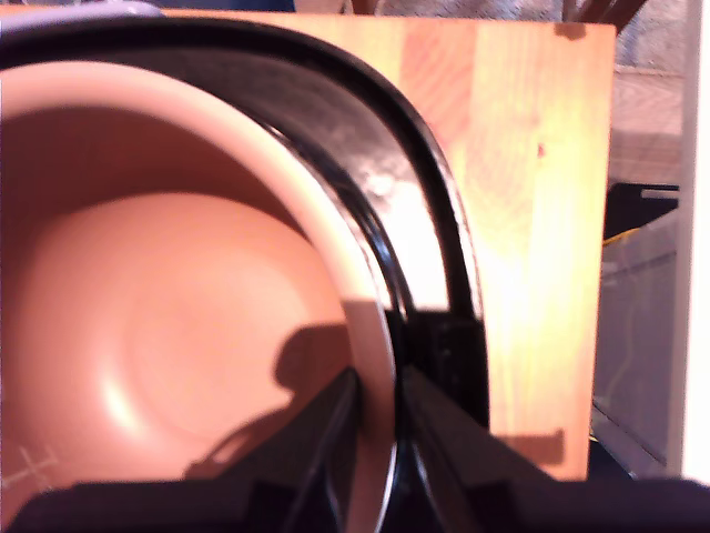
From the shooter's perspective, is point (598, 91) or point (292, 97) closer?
point (292, 97)

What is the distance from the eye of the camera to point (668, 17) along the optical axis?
0.815 m

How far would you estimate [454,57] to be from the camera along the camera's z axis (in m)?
0.293

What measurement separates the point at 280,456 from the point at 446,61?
0.865 ft

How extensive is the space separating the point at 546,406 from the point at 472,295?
176 mm

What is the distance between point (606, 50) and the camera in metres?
0.291

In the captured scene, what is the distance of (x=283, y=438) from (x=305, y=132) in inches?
3.51

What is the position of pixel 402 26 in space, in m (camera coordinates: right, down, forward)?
(0.025, -0.139, 0.293)

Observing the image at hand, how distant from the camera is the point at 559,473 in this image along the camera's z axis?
0.282 m

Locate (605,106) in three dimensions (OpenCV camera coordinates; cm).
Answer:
(14.1, -9.1, 28.9)

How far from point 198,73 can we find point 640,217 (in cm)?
74.3

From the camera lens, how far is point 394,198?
0.478 ft

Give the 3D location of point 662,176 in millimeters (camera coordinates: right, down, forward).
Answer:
(475, -139, 790)

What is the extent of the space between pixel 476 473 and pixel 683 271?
261mm

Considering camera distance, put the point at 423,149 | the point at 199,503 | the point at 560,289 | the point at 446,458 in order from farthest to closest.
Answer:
the point at 560,289 > the point at 423,149 > the point at 446,458 > the point at 199,503

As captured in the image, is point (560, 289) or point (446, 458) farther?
point (560, 289)

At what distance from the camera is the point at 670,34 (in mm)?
811

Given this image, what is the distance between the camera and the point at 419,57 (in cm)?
29.3

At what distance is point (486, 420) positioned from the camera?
0.440 feet

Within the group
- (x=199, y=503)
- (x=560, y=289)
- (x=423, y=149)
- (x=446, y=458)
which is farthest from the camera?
(x=560, y=289)

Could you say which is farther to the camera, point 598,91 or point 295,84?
point 598,91

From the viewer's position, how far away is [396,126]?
0.145 m

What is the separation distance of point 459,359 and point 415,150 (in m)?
0.060
